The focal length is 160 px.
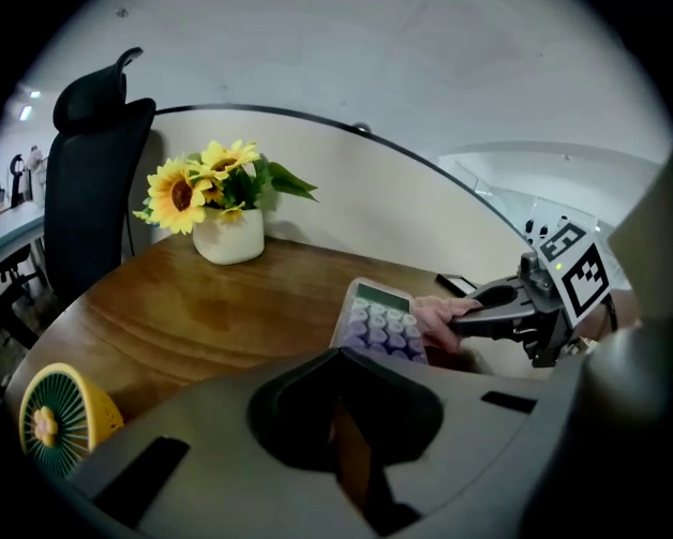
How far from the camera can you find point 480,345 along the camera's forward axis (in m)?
0.192

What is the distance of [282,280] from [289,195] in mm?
195

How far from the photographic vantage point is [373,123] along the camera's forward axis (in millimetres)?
295

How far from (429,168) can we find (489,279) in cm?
53.4

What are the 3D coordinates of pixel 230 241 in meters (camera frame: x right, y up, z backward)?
(-0.146, 0.039, -0.200)

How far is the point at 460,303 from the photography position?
17.0 centimetres

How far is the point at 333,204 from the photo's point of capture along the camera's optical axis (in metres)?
0.337

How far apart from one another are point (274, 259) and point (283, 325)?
0.466ft

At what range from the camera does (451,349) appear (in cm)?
16.7

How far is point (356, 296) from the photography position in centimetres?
19.8

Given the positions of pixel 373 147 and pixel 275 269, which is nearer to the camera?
pixel 275 269

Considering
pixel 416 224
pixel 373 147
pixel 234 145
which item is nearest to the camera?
pixel 234 145

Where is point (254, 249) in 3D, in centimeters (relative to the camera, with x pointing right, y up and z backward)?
(-12.9, 3.2, -23.9)

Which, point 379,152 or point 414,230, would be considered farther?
point 414,230

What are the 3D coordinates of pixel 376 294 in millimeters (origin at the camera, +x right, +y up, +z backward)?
(52, -32, -205)

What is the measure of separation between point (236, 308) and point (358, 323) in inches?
5.05

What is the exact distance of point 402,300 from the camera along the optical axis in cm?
20.1

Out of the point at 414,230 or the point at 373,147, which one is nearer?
the point at 373,147

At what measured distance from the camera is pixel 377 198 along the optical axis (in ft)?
1.124

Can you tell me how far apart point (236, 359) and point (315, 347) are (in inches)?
2.77

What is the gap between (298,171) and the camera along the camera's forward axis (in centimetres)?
29.7

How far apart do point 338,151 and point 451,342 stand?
0.380m

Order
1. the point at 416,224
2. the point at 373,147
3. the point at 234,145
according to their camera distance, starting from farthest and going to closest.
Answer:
the point at 416,224, the point at 373,147, the point at 234,145
